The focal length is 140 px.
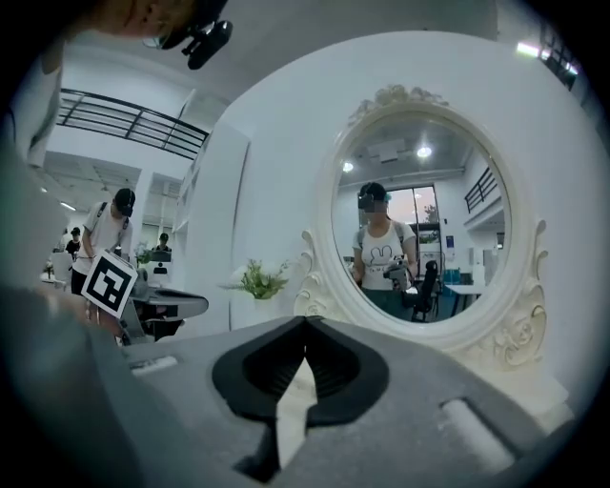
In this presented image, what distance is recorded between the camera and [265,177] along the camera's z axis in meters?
0.652

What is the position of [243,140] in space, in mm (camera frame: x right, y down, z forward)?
(-430, -716, 815)

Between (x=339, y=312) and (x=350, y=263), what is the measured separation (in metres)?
0.128

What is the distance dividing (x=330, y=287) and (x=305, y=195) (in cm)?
31.1

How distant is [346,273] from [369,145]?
1.277ft

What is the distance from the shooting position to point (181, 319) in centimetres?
16.4

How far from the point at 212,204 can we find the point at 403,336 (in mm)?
940

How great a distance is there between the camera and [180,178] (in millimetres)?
2036

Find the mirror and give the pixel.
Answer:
(419,238)

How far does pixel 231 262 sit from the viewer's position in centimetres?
77.3

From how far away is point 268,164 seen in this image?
0.656 metres

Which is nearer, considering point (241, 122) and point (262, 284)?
point (262, 284)

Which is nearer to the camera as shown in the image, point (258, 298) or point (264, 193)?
point (258, 298)

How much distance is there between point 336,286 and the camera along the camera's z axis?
0.341 metres

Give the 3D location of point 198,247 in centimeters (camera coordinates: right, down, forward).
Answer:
(-54.4, 1.3, 63.0)

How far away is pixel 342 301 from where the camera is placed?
1.074 feet

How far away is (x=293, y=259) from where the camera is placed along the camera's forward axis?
0.472m

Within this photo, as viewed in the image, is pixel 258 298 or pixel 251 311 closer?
pixel 258 298
